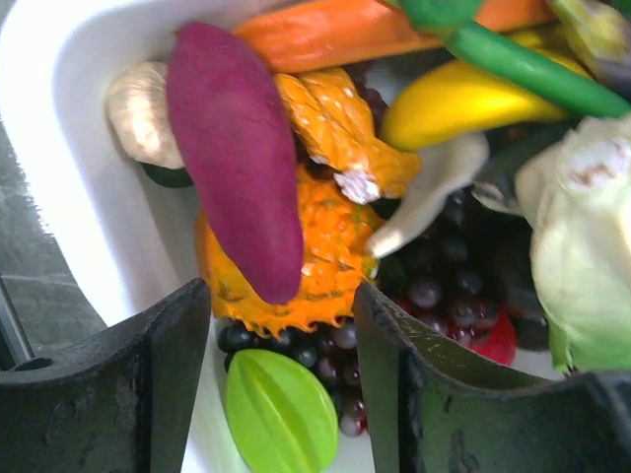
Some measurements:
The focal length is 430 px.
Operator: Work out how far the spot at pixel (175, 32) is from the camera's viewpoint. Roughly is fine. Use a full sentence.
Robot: The spot at pixel (175, 32) sits 17 centimeters from the camera.
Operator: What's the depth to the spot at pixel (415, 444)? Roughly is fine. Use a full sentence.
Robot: Seen from the camera, the spot at pixel (415, 444) lies at a depth of 7 centimeters.
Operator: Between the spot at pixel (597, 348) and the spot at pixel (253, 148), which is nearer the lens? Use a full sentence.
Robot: Of the spot at pixel (597, 348) and the spot at pixel (253, 148), the one nearer the lens is the spot at pixel (253, 148).
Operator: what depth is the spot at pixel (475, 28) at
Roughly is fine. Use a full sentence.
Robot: The distance from the camera to the spot at pixel (475, 28) is 18 centimeters.
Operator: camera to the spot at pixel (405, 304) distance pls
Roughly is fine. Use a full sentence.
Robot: The distance from the camera to the spot at pixel (405, 304) is 25 centimeters.
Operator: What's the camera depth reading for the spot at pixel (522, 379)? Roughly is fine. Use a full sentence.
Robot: From the lens, the spot at pixel (522, 379) is about 7 centimeters away.
